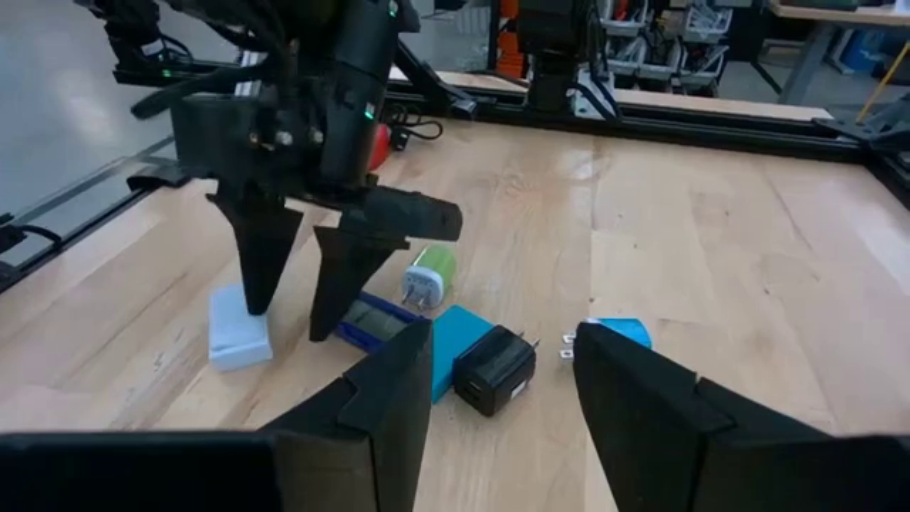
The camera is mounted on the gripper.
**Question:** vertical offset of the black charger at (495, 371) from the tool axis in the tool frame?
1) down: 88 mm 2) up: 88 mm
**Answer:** 1

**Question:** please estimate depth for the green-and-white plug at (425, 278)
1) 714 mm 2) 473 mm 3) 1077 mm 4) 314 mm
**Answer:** 4

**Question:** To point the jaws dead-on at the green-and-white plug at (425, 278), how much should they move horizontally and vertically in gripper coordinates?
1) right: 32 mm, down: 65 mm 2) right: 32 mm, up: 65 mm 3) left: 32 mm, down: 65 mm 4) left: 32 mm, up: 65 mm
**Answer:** 3

